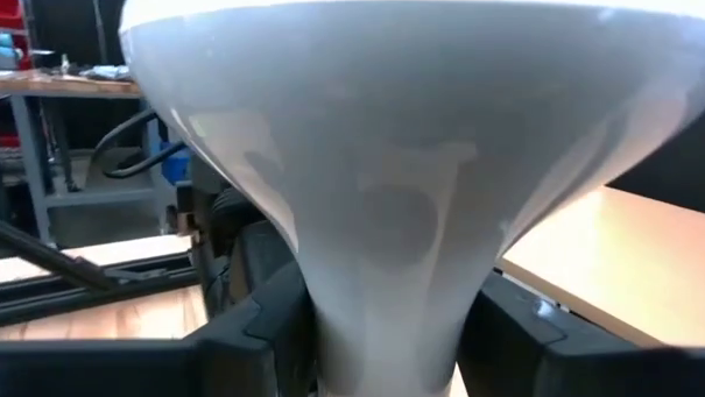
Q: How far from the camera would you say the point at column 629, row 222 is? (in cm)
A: Its depth is about 88.4 cm.
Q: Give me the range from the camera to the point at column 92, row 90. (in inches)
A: The depth is 65.7 in.
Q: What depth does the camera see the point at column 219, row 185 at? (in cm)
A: 19.2 cm from the camera.
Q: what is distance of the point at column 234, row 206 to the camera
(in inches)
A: 7.1 in from the camera.
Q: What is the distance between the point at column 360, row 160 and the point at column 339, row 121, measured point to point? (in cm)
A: Just about 0.6 cm.
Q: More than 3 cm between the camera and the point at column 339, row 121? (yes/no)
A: yes
